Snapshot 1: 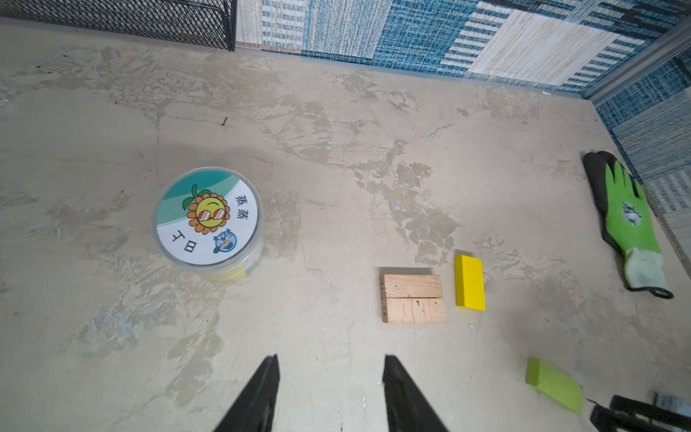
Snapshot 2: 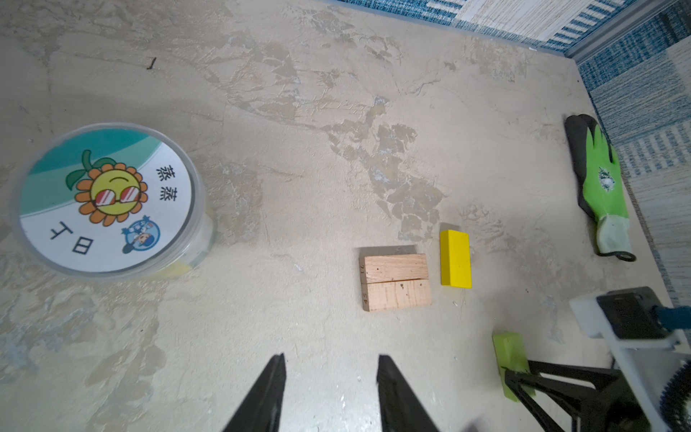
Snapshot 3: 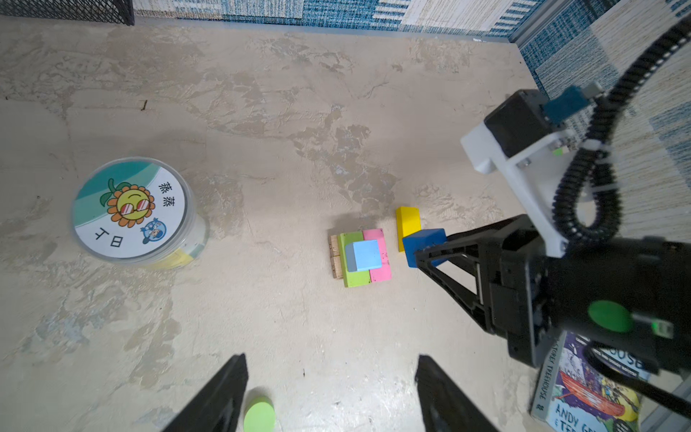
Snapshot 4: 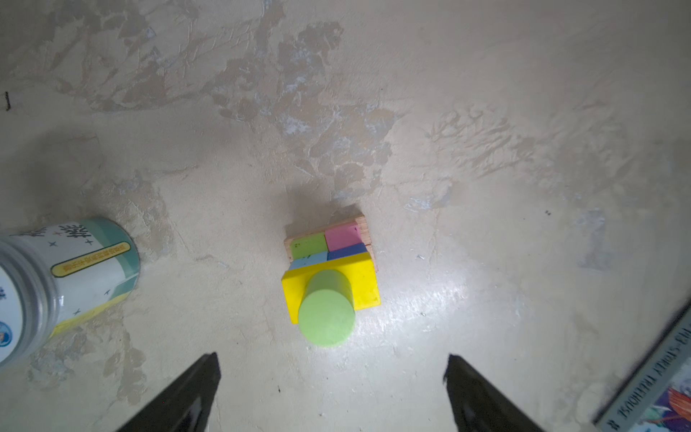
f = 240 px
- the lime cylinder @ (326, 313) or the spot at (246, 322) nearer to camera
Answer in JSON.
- {"result": "lime cylinder @ (326, 313)"}
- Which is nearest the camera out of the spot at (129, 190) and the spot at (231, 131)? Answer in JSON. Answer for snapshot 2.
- {"result": "spot at (129, 190)"}
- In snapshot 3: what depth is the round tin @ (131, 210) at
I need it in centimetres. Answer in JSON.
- {"result_cm": 19.2}
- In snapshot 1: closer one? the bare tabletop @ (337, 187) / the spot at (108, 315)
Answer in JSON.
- {"result": "spot at (108, 315)"}
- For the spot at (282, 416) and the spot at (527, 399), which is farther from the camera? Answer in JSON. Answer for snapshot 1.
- {"result": "spot at (527, 399)"}
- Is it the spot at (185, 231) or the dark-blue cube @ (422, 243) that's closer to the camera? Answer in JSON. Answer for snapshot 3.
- {"result": "spot at (185, 231)"}
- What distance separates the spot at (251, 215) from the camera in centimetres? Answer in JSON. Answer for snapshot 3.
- {"result_cm": 30.2}
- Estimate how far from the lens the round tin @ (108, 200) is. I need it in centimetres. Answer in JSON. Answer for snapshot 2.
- {"result_cm": 12.9}
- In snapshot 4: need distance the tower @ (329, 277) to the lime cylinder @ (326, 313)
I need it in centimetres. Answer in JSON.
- {"result_cm": 2.1}
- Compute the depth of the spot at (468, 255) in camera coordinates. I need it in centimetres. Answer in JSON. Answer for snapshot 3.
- {"result_cm": 17.3}
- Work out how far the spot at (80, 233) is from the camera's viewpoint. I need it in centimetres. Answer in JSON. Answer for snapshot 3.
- {"result_cm": 18.0}
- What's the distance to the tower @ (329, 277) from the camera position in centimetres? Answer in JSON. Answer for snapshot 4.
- {"result_cm": 14.5}
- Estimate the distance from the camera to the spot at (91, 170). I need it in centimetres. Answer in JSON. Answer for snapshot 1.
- {"result_cm": 26.9}
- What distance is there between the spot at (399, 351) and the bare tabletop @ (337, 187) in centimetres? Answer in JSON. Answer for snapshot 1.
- {"result_cm": 20.0}
